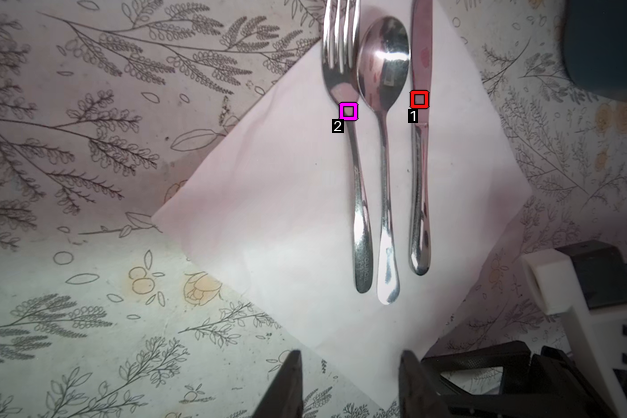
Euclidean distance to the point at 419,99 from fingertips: 15.2 cm
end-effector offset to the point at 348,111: 0.0 cm left; 5.0 cm up; 11.3 cm forward
